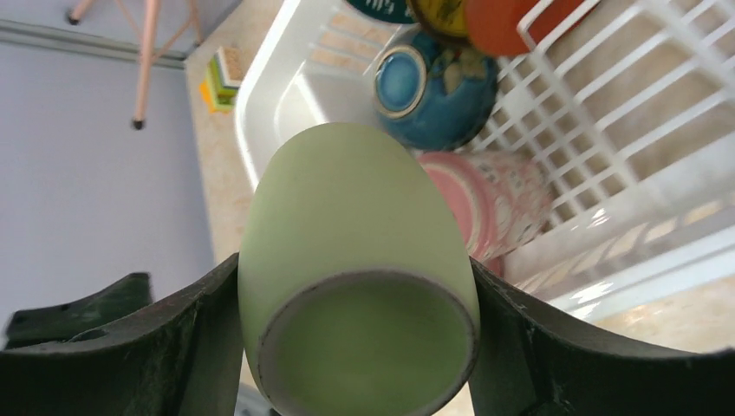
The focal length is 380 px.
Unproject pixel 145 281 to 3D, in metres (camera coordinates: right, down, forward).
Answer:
(-0.168, 0.053, 0.281)

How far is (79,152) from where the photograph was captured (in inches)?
27.61

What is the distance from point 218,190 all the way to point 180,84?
0.943 feet

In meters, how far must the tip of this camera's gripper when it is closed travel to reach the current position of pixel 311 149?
0.05

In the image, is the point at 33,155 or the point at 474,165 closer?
the point at 474,165

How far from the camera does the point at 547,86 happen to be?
0.31 m

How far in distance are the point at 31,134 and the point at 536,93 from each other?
811 mm

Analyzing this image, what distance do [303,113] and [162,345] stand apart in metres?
0.34

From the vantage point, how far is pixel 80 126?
70.5 cm

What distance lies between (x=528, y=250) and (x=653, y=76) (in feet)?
0.52

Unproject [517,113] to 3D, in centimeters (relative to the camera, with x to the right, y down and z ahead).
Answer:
(13.0, -8.4, 32.6)

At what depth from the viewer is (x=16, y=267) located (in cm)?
62.5

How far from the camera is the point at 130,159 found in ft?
2.50

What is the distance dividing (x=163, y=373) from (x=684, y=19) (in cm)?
34.2

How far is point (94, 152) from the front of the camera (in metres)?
0.72

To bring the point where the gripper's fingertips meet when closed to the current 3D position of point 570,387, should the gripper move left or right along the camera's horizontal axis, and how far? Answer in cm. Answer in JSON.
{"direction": "right", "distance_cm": 3.9}

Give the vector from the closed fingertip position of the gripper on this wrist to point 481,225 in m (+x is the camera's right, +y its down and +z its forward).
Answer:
(0.076, -0.011, 0.087)

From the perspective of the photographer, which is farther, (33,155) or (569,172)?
(33,155)

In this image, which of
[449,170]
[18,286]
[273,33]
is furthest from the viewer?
[18,286]

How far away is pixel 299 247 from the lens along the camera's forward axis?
0.09 meters

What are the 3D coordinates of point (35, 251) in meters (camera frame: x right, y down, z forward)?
(-0.577, 0.072, 0.644)

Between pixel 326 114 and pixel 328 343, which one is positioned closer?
pixel 328 343

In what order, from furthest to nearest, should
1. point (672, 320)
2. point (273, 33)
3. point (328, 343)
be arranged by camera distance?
point (273, 33)
point (672, 320)
point (328, 343)

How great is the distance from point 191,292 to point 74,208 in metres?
0.77

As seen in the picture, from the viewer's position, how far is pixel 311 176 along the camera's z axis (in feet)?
0.37

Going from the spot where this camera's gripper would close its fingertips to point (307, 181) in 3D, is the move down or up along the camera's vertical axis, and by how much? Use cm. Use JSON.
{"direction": "up", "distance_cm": 2.9}

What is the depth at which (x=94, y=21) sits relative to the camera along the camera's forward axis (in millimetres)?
645
